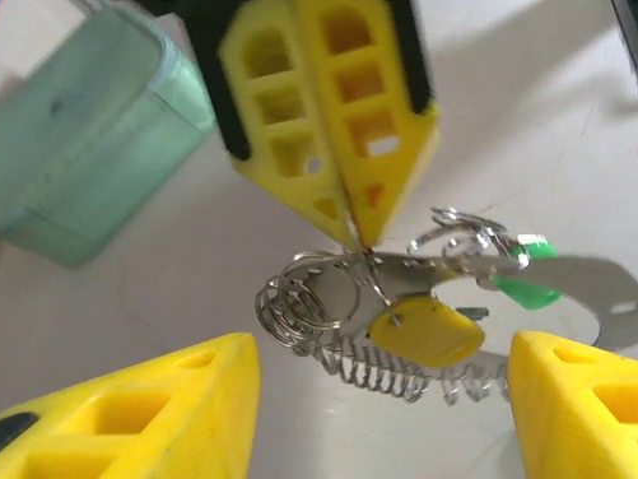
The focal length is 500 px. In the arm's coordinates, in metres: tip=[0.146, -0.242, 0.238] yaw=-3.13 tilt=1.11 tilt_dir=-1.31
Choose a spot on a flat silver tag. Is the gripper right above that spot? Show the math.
Flat silver tag: at (597, 294)
Going straight down, the gripper lands at: (584, 455)
Gap right in the picture ≈ 0.035 m
Gap up in the picture ≈ 0.031 m
Picture right, in the arm's axes = (cos(yaw), sin(yaw)) = (cos(-3.13), sin(-3.13)) = (-1.000, -0.012)
Picture up, in the arm's axes = (-sin(yaw), cos(yaw)) = (0.012, -1.000)
Move = gap right · picture right + gap up · picture up = 0.035 · (-1.000, -0.012) + 0.031 · (0.012, -1.000) = (-0.035, -0.031) m
Target = tip + move = (0.146, -0.242) + (-0.035, -0.031) = (0.111, -0.273) m
Distance to move = √((-0.035)² + (-0.031)²) = 0.047 m
Lined up (within 0.02 m)? 0.047 ≥ 0.02, so no
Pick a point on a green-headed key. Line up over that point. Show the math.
Green-headed key: at (532, 294)
Going straight down, the gripper lands at: (584, 455)
Gap right in the picture ≈ 0.018 m (measured parallel to the ground, though from here the point appears left of the landing spot)
Gap up in the picture ≈ 0.031 m
Picture right, in the arm's axes = (cos(yaw), sin(yaw)) = (cos(-3.13), sin(-3.13)) = (-1.000, -0.012)
Picture up, in the arm's axes = (-sin(yaw), cos(yaw)) = (0.012, -1.000)
Move = gap right · picture right + gap up · picture up = 0.018 · (-1.000, -0.012) + 0.031 · (0.012, -1.000) = (-0.018, -0.031) m
Target = tip + move = (0.146, -0.242) + (-0.018, -0.031) = (0.128, -0.273) m
Distance to move = √((-0.018)² + (-0.031)²) = 0.036 m
Lined up before moving (within 0.02 m)? 0.036 ≥ 0.02, so no
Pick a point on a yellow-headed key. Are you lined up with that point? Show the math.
Yellow-headed key: at (432, 333)
Going straight down, the gripper lands at: (584, 455)
Gap right in the picture ≈ -0.009 m
Gap up in the picture ≈ 0.019 m
Picture right, in the arm's axes = (cos(yaw), sin(yaw)) = (cos(-3.13), sin(-3.13)) = (-1.000, -0.012)
Picture up, in the arm's axes = (-sin(yaw), cos(yaw)) = (0.012, -1.000)
Move = gap right · picture right + gap up · picture up = -0.009 · (-1.000, -0.012) + 0.019 · (0.012, -1.000) = (0.009, -0.019) m
Target = tip + move = (0.146, -0.242) + (0.009, -0.019) = (0.155, -0.261) m
Distance to move = √(0.009² + (-0.019)²) = 0.021 m
Lined up (within 0.02 m)? 0.021 ≥ 0.02, so no
